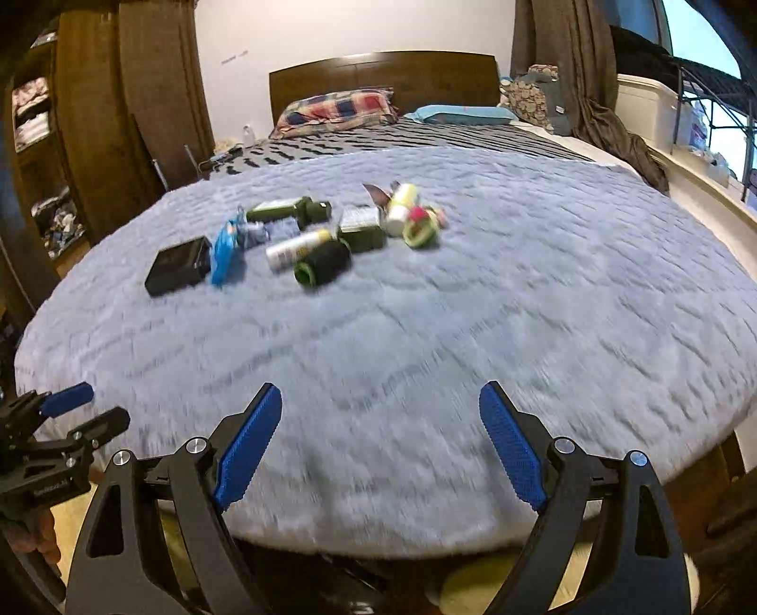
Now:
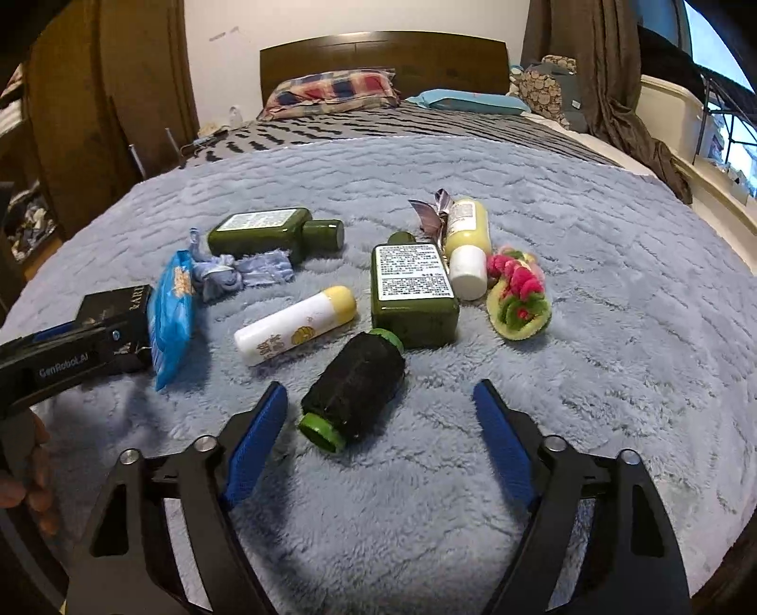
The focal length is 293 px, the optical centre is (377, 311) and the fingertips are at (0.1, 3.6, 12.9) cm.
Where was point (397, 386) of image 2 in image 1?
[345, 263]
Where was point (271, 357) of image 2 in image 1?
[284, 263]
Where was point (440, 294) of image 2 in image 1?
[372, 224]
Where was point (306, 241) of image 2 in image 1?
[308, 215]
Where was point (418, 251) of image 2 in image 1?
[367, 210]
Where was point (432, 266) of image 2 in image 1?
[371, 214]
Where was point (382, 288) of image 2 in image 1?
[343, 224]
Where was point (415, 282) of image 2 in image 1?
[360, 220]
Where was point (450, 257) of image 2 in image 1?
[388, 212]
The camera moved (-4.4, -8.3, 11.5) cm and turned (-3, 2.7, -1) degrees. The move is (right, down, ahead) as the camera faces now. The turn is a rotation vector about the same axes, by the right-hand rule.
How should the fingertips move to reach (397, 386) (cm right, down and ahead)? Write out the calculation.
Same point in image 1: (345, 263)
Lens distortion: small
With the camera's turn undone = (345, 263) rotated by (3, -2.7, 1) degrees = (332, 246)
Shift in y = 246 - 386 = -140 px
Pixels from centre = 246 - 311 = -65 px
Depth = (focal length × move down - pixels from centre × move ahead) / shift = (293 × (-8.3) - (-65) × 11.5) / (-140) = (-2431.9 - (-747.5)) / (-140) = -1684.4 / (-140) = 12.0 cm
Right of the camera ≈ 0.9 cm
Down from the camera ≈ 3.2 cm
Offset = (right, down, depth) - fingertips = (0.9, 3.2, 12.0) - (0.1, 3.6, 12.9) = (0.8, -0.4, -0.9) cm
Between the fingers? yes
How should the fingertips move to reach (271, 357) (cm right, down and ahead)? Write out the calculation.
Same point in image 1: (284, 263)
Lens distortion: small
With the camera's turn undone = (284, 263) rotated by (3, -2.7, 1) degrees = (269, 244)
Shift in y = 244 - 357 = -113 px
Pixels from centre = 244 - 311 = -67 px
Depth = (focal length × move down - pixels from centre × move ahead) / shift = (293 × (-8.3) - (-67) × 11.5) / (-113) = (-2431.9 - (-770.5)) / (-113) = -1661.4 / (-113) = 14.7 cm
Right of the camera ≈ -5.6 cm
Down from the camera ≈ 2.5 cm
Offset = (right, down, depth) - fingertips = (-5.6, 2.5, 14.7) - (0.1, 3.6, 12.9) = (-5.7, -1.1, 1.8) cm
Between the fingers? no
